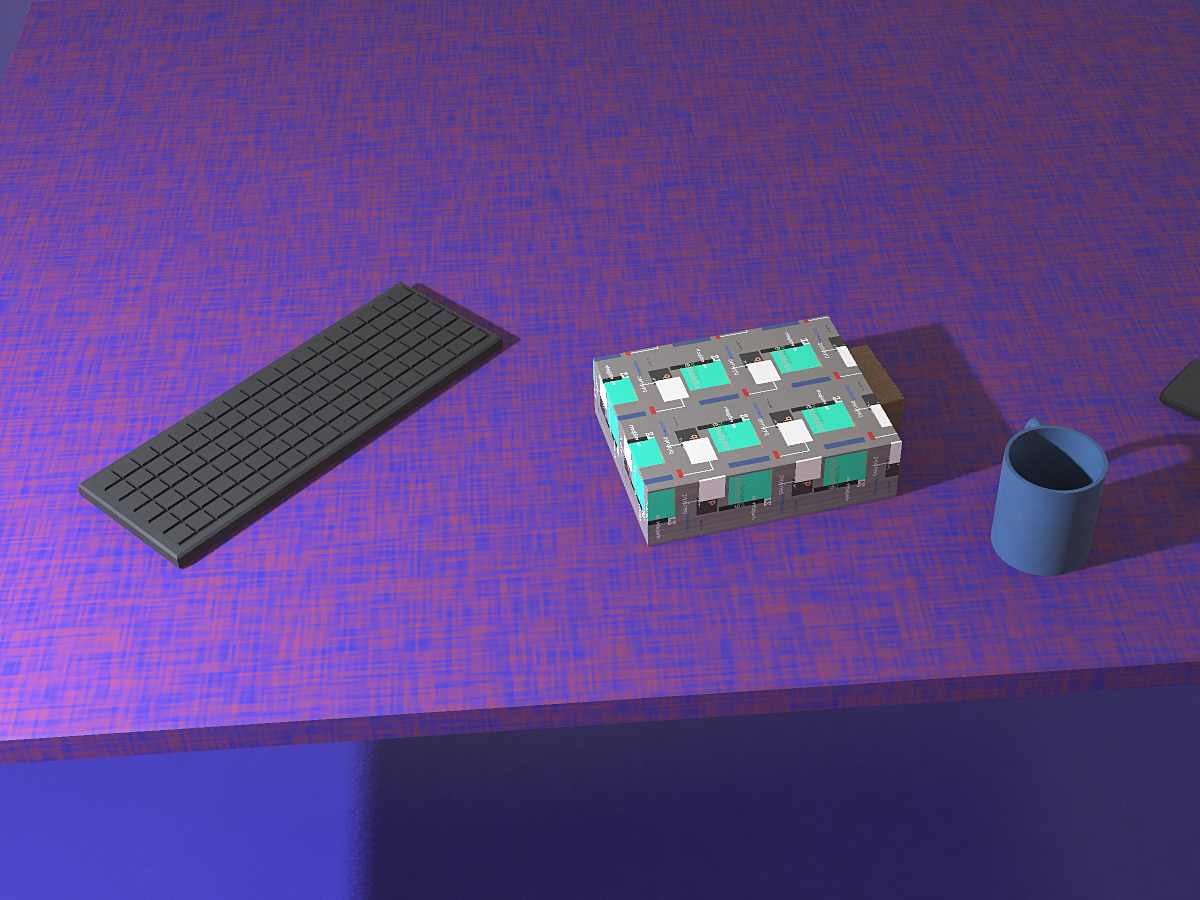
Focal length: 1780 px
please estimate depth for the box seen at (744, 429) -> 4.6 ft
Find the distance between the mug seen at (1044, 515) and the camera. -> 4.3 ft
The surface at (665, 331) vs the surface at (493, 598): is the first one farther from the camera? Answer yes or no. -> yes
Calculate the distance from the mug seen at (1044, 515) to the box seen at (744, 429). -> 0.8 ft
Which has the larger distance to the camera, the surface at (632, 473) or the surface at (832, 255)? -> the surface at (832, 255)
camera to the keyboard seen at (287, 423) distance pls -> 4.8 ft
